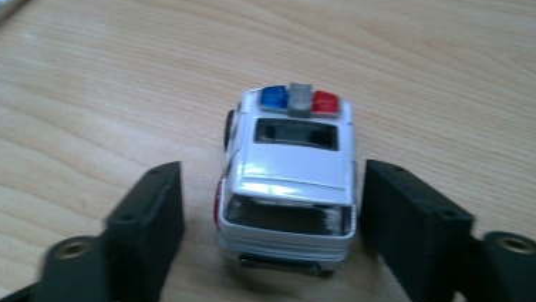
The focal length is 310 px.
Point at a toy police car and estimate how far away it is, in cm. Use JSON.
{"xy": [289, 177], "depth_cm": 8.7}
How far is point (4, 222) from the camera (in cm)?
10.7
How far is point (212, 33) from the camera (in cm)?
15.6
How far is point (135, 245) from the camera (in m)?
0.062
